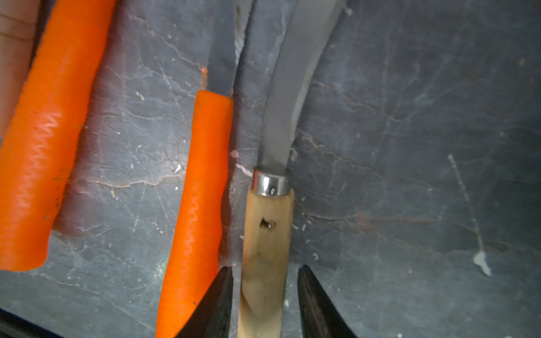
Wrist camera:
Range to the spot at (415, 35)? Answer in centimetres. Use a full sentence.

The spot at (415, 35) is at a depth of 7 cm.

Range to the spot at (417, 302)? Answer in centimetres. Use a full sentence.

The spot at (417, 302) is at a depth of 10 cm.

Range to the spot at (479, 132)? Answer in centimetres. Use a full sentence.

The spot at (479, 132) is at a depth of 8 cm.

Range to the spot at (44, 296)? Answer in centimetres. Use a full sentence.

The spot at (44, 296) is at a depth of 13 cm.

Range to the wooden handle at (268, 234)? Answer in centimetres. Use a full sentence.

The wooden handle at (268, 234) is at a depth of 8 cm.

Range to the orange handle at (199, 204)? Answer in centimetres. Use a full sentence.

The orange handle at (199, 204) is at a depth of 8 cm.

